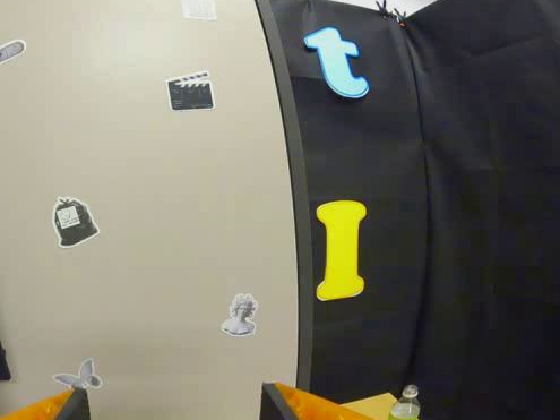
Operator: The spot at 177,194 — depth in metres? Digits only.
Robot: 0.31
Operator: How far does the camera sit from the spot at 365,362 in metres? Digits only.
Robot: 0.91
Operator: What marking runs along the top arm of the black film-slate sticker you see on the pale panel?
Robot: It has alternating dark and light diagonal stripes.
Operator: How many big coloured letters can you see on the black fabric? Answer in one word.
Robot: Two
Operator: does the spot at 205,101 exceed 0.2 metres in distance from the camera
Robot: yes
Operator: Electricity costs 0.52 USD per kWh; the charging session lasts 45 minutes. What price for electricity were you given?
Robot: Electricity costs 0.52 USD per kWh.
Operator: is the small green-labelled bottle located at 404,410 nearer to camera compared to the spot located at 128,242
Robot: no
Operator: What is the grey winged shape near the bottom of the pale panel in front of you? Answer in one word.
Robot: Butterfly
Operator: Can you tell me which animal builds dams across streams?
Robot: The beaver
